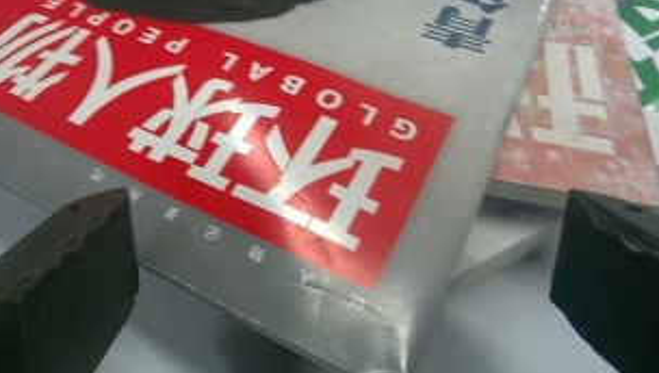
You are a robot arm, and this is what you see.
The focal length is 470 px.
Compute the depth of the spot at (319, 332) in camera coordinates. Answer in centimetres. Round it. 9 centimeters
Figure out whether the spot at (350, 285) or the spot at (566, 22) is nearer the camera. The spot at (350, 285)
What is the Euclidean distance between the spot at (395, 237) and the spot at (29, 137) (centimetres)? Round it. 9 centimeters
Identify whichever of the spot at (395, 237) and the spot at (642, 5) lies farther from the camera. The spot at (642, 5)
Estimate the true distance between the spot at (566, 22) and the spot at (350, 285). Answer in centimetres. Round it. 11 centimeters
